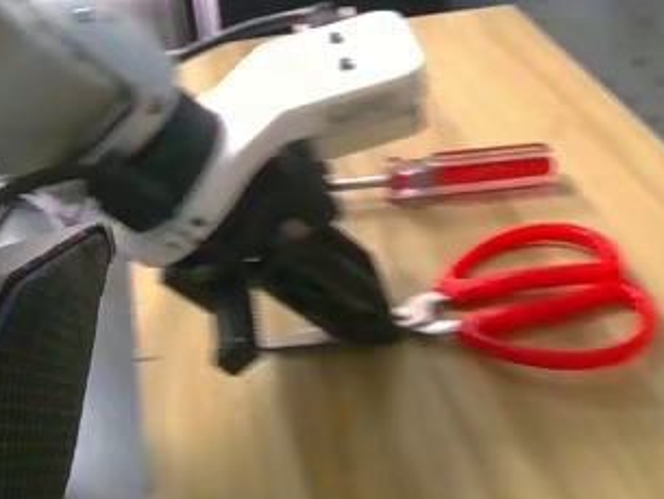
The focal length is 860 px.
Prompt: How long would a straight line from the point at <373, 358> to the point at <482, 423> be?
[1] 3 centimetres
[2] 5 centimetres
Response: [2]

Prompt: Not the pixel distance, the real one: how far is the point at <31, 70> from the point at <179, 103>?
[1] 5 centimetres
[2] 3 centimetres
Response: [1]

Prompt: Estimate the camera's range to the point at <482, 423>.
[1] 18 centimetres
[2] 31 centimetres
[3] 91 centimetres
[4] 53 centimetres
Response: [2]

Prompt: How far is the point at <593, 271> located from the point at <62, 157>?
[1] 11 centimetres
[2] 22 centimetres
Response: [2]

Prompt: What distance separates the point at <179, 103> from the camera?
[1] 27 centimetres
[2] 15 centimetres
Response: [1]

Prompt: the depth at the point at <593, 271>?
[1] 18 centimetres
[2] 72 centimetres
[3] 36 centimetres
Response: [3]

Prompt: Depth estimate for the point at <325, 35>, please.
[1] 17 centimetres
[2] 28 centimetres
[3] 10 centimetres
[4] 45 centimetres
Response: [2]

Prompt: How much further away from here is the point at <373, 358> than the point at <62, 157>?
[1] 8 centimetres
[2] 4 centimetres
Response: [1]

